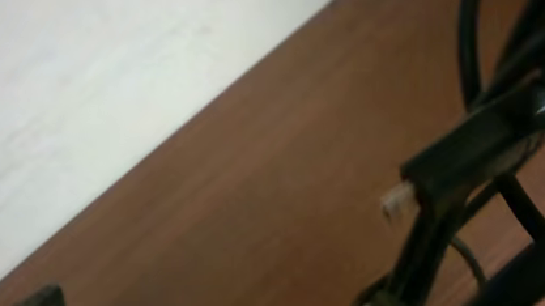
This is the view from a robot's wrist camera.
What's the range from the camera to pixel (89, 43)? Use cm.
approx. 45.8 cm
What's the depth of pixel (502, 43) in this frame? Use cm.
approx. 52.2 cm
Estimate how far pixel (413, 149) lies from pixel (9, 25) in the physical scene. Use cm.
approx. 43.3 cm
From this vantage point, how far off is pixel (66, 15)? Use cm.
approx. 42.9 cm
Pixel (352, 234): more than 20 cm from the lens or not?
yes
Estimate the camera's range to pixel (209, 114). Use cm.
approx. 59.4 cm
